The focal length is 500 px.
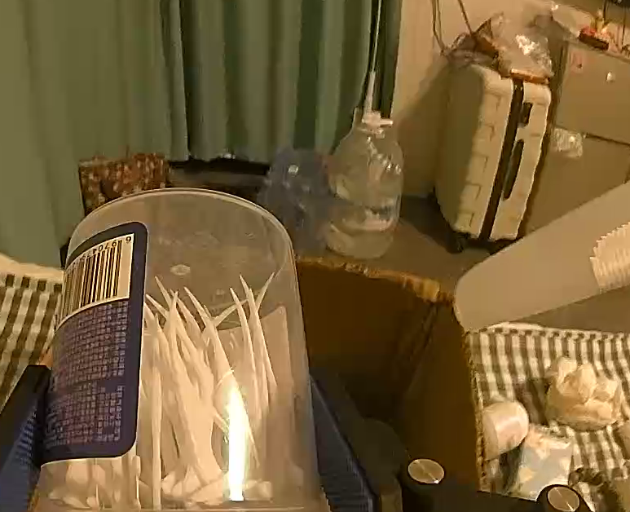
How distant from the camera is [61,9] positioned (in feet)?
3.508

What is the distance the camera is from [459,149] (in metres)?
1.708

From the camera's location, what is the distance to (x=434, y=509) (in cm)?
7.3

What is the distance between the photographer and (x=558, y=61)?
146.4 cm

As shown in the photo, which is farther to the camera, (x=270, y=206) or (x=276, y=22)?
(x=276, y=22)

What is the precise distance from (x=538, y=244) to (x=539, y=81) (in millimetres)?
1587

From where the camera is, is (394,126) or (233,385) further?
(394,126)

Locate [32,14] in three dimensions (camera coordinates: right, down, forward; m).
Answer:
(-0.621, -0.573, 0.929)

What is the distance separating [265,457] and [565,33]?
1862mm

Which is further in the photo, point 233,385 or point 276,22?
point 276,22

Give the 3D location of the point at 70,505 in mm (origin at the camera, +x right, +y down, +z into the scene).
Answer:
(-40, 45, 73)

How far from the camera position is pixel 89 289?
0.307 ft

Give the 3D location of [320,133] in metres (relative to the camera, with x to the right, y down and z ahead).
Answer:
(0.035, -0.496, 2.020)

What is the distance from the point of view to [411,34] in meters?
1.782

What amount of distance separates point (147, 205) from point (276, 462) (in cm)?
5.9

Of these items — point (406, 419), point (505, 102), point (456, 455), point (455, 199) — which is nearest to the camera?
point (456, 455)

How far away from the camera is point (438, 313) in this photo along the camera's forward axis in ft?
1.037

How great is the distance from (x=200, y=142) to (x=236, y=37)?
477 mm

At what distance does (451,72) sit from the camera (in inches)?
69.52

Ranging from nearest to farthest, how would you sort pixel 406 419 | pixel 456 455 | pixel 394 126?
pixel 456 455 → pixel 406 419 → pixel 394 126

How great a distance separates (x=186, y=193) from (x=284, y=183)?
1.519 m

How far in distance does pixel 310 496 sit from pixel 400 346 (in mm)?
258

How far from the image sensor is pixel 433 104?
1914 mm
